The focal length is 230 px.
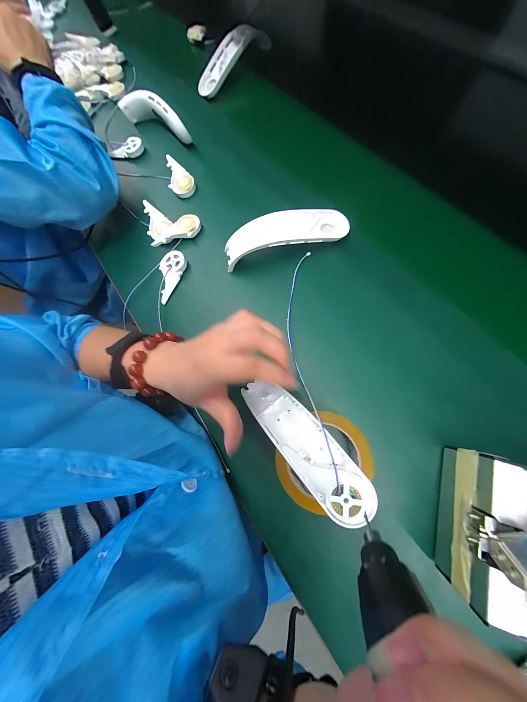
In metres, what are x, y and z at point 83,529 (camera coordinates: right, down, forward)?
(-0.127, 0.126, 0.162)

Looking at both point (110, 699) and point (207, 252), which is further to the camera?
point (207, 252)

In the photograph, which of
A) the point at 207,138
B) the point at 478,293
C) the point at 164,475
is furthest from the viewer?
the point at 207,138

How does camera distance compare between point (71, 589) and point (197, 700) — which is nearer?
point (71, 589)

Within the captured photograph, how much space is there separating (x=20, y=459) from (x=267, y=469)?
0.24 metres

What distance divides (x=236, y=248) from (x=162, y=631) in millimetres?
429

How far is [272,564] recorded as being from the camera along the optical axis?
1.125 feet

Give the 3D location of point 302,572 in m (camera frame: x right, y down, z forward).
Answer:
(0.045, 0.260, 0.268)

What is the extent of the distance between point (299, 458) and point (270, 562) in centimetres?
22.8

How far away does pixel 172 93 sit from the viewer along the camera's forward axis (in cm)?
58.5

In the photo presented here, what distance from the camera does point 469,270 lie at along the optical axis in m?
0.38

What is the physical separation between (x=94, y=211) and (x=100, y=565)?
1.607 feet

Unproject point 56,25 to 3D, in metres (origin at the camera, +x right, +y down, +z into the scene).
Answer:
(-0.683, -1.073, 0.753)

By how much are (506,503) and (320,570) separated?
20.2cm

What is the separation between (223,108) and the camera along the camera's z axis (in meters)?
0.52

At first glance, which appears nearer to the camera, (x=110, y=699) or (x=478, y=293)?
(x=110, y=699)

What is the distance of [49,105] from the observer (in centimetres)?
35.1

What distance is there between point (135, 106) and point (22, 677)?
2.650 ft

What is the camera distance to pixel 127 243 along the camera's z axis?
44.1 centimetres

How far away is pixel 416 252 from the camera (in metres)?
0.40

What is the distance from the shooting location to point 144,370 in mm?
245

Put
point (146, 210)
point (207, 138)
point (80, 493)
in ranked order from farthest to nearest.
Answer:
point (207, 138) → point (146, 210) → point (80, 493)

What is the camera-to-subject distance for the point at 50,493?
0.14m
